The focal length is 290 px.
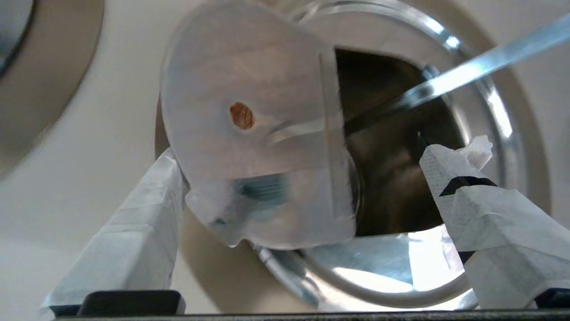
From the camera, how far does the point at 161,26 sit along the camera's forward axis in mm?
185

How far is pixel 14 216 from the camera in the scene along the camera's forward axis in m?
0.16

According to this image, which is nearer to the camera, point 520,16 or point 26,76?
point 26,76

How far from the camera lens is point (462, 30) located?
0.811ft

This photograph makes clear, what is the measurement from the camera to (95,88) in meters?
0.17

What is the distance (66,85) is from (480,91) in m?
0.31

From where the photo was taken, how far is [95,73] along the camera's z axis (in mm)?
169

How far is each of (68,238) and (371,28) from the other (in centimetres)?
24.8

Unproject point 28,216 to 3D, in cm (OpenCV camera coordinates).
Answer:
(-14.7, 3.1, 16.1)

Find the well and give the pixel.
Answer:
(392, 178)

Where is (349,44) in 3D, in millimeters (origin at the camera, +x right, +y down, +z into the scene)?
(48, -88, 216)

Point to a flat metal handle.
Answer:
(490, 60)

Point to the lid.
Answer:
[249, 134]

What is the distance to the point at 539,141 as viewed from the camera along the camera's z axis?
9.93 inches

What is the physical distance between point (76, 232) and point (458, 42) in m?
0.31

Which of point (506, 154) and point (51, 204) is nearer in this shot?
point (51, 204)

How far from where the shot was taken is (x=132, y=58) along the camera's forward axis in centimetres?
17.6

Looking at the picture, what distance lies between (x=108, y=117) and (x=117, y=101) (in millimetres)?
11

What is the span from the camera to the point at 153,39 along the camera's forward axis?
182 mm
